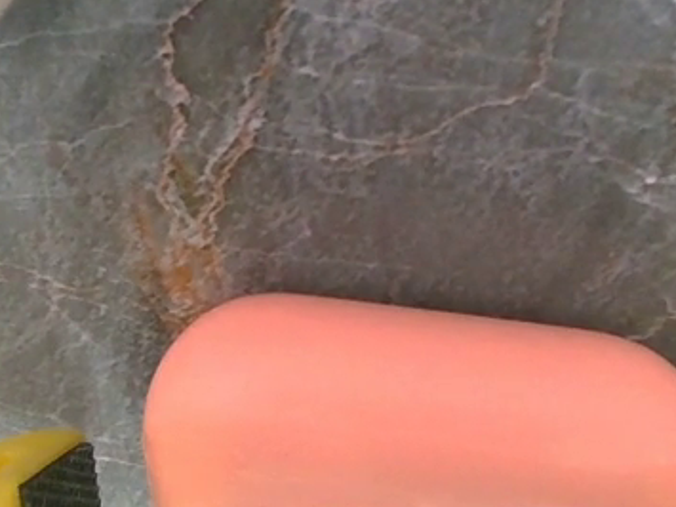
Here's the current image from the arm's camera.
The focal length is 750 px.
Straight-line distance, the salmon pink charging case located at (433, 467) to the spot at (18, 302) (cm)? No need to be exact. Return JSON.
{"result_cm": 5}
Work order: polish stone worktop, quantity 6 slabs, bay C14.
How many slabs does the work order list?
The work order lists 6 slabs.
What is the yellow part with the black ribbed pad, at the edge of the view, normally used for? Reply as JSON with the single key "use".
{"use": "gripping and holding objects"}
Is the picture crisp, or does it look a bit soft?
It looks a bit soft, with fine detail slightly blurred.
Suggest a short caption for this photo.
Rounded pink object on veined stone
